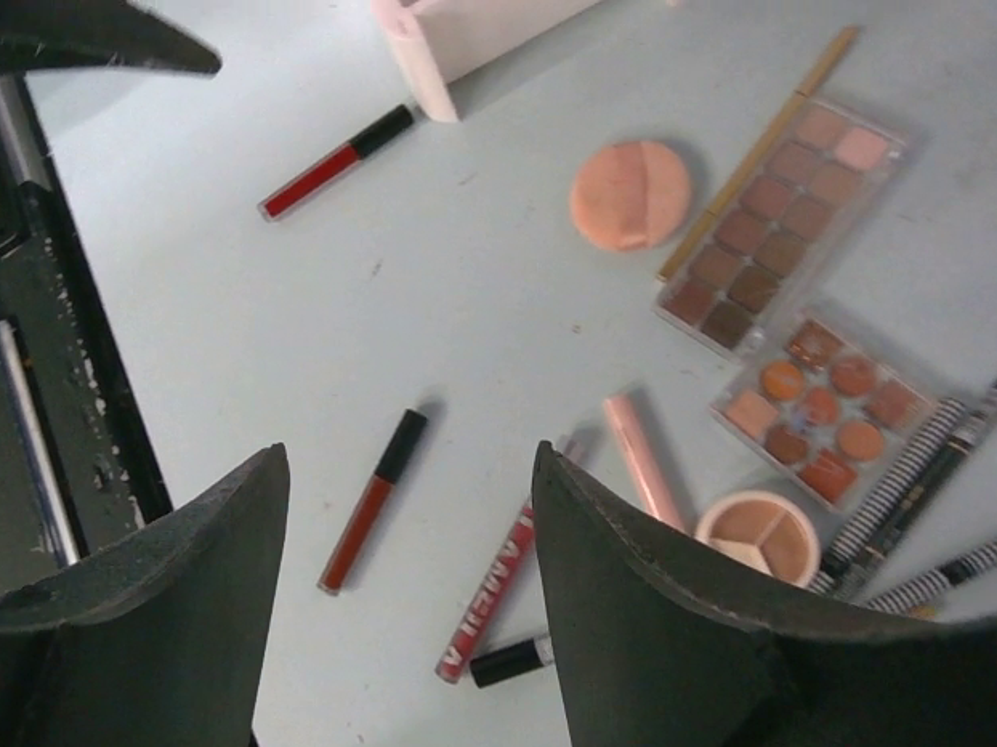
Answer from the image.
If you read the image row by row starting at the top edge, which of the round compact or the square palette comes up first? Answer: The square palette.
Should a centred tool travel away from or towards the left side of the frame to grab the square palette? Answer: Away from.
